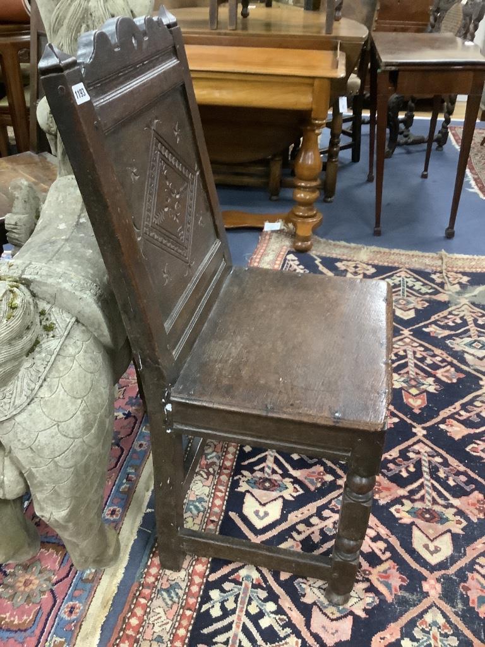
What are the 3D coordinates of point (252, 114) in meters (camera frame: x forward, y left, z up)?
(2.84, -0.05, 1.11)

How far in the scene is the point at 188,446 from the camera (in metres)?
1.39

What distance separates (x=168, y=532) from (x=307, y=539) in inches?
14.5

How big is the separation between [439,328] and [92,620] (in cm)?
157

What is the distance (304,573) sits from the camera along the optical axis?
1.16 meters

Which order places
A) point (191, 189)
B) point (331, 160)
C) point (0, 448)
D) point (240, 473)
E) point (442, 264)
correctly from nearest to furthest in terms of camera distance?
point (0, 448)
point (191, 189)
point (240, 473)
point (442, 264)
point (331, 160)

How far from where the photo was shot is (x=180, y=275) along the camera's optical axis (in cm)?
107

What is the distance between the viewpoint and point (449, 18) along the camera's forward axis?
15.2 feet

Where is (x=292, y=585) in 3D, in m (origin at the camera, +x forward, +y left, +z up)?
(1.22, -0.11, -0.60)

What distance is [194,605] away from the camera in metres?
1.17

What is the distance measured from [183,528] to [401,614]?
0.51 m

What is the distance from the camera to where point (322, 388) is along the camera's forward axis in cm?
100

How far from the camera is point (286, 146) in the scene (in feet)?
9.65

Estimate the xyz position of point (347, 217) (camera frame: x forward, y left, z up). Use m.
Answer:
(2.95, -0.58, 0.59)

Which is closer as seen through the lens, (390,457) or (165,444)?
(165,444)

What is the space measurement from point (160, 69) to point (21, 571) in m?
1.14

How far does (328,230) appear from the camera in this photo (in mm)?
2816

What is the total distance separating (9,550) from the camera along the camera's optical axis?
1.13m

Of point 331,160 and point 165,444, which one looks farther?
point 331,160

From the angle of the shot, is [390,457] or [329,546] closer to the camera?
[329,546]

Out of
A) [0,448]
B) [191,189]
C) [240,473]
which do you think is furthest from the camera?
[240,473]

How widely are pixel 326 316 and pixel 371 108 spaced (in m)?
2.30

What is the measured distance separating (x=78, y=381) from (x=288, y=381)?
0.39m
